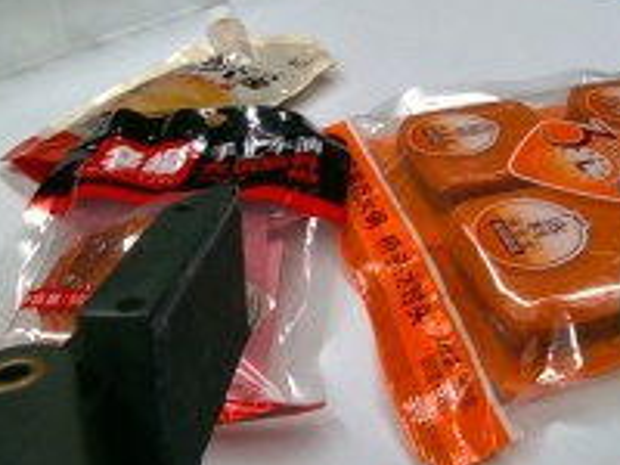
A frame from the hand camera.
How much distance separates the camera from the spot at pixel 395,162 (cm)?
26.0
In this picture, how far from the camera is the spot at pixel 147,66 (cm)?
39.8
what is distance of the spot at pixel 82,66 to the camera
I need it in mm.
405
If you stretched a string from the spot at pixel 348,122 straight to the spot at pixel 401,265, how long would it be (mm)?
95
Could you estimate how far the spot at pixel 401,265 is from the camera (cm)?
22.2
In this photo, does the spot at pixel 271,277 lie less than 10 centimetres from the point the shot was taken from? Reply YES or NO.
NO
